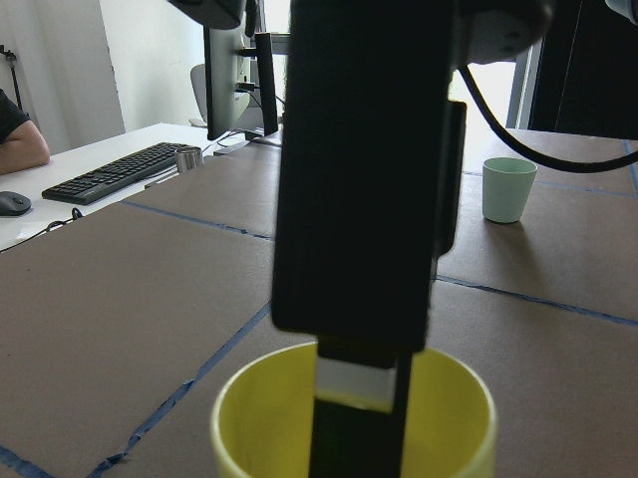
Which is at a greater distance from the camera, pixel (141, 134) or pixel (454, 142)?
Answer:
Pixel (141, 134)
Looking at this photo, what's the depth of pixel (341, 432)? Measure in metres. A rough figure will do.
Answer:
Approximately 0.11 meters
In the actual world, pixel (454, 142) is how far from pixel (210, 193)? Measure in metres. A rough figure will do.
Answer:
Approximately 0.74 meters
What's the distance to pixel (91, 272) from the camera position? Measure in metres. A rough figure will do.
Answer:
Approximately 0.59 meters
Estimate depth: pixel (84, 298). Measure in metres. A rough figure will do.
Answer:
Approximately 0.54 meters
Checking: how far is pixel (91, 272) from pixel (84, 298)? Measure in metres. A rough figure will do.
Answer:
Approximately 0.06 meters
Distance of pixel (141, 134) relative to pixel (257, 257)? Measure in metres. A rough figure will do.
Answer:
Approximately 1.12 meters
